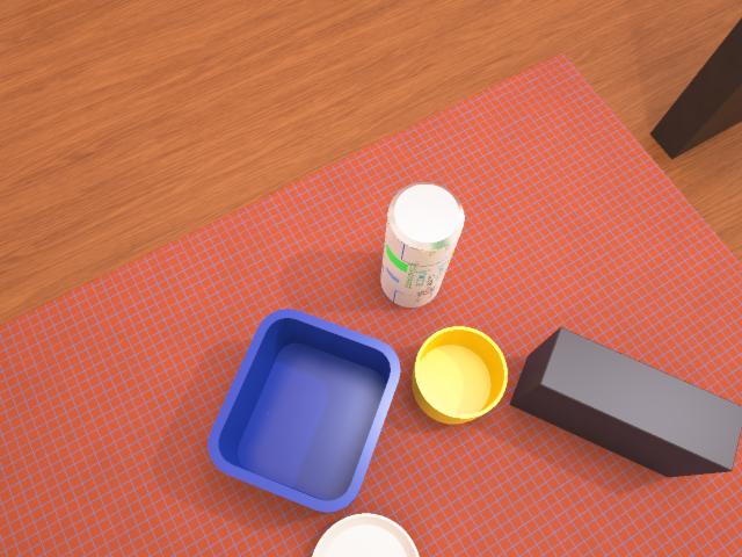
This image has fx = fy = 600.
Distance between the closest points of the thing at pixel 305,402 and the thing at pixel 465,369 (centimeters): 1.4
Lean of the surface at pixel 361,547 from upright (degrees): 90
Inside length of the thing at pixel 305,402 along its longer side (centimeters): 10.9
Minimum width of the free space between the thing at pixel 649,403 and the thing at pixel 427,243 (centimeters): 9.4
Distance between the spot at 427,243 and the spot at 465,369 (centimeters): 14.6
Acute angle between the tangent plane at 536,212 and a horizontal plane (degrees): 0
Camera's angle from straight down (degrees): 21
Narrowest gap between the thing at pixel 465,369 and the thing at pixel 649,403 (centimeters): 1.5
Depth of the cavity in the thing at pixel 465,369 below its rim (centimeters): 4.3
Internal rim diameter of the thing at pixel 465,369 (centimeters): 6.6
